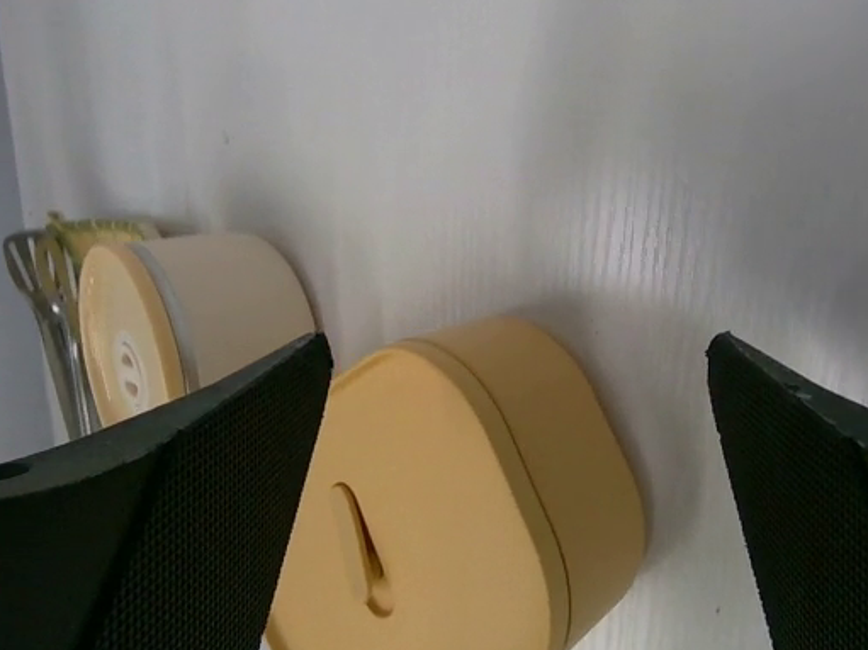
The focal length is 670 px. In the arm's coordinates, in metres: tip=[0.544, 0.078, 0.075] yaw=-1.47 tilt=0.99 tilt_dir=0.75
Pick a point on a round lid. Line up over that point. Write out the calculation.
Round lid: pixel (129, 345)
Spot straight below the gripper: (647, 304)
Offset right in the image ≈ -0.237 m
Offset up in the image ≈ -0.046 m
Image right, in the arm's axes = (cos(yaw), sin(yaw)) = (cos(-1.47), sin(-1.47)) = (0.101, -0.995)
Image up, in the arm's axes = (-sin(yaw), cos(yaw)) = (0.995, 0.101)
Move = offset right × image right + offset up × image up = -0.237 × (0.101, -0.995) + (-0.046) × (0.995, 0.101) = (-0.070, 0.231) m
New position = tip + move = (0.544, 0.078) + (-0.070, 0.231) = (0.474, 0.309) m
Distance to move = √((-0.070)² + 0.231²) = 0.241 m
Already lined up (within 0.02 m)? 0.241 ≥ 0.02, so no
